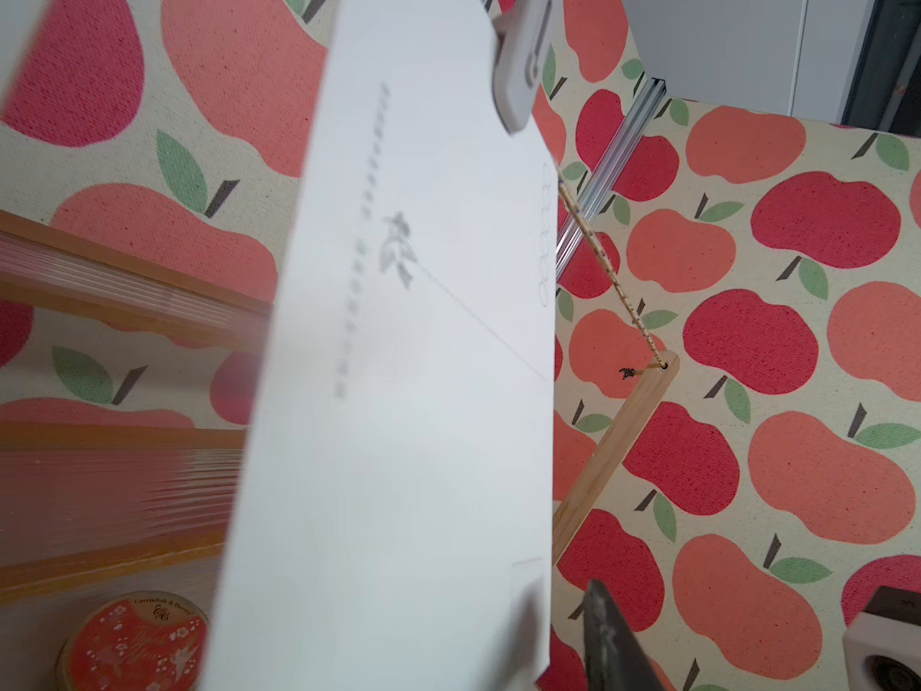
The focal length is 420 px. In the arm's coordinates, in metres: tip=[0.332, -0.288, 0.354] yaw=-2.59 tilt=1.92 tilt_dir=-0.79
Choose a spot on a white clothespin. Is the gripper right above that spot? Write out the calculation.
White clothespin: at (522, 27)
Where the gripper would land: (505, 601)
Offset right in the picture ≈ -0.063 m (measured in the arm's xy plane; from this camera angle, the point appears right of the landing spot)
Offset up in the picture ≈ 0.015 m
Picture right, in the arm's axes = (cos(yaw), sin(yaw)) = (cos(-2.59), sin(-2.59)) = (-0.852, -0.524)
Picture up, in the arm's axes = (-sin(yaw), cos(yaw)) = (0.524, -0.852)
Move = offset right * picture right + offset up * picture up = -0.063 * (-0.852, -0.524) + 0.015 * (0.524, -0.852) = (0.062, 0.020) m
Target = tip + move = (0.332, -0.288) + (0.062, 0.020) = (0.394, -0.268) m
Length of the move = sqrt(0.062^2 + 0.020^2) = 0.065 m
Lined up (within 0.02 m)? 0.065 >= 0.02, so no
